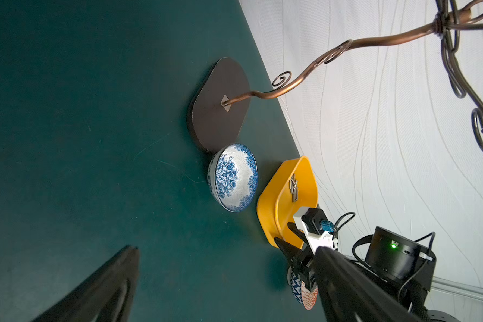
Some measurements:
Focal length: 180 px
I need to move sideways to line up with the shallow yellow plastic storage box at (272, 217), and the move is 9.8 cm right.
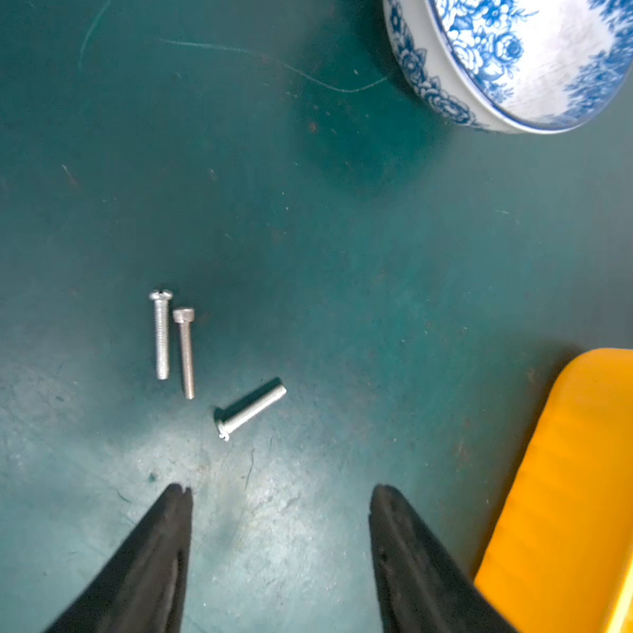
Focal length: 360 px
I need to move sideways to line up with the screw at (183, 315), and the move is 3.9 cm left.
